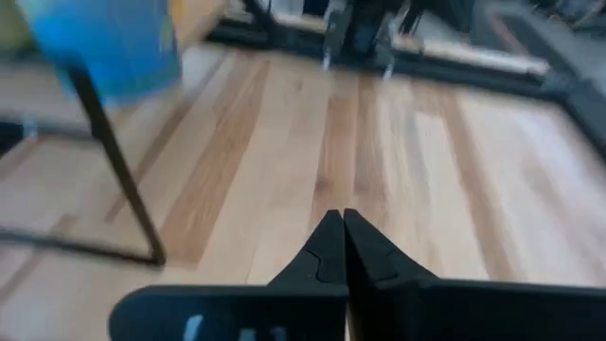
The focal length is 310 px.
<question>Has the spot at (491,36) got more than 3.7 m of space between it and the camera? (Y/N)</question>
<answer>N</answer>
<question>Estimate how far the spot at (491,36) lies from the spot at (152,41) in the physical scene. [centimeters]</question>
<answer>It comes to 355 cm.</answer>
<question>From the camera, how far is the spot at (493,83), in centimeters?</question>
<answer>53 cm or so.</answer>
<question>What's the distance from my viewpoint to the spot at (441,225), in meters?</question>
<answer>Looks like 0.33 m.</answer>
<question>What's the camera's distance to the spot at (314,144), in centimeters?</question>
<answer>39 cm, roughly.</answer>
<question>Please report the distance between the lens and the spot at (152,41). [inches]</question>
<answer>About 6 in.</answer>
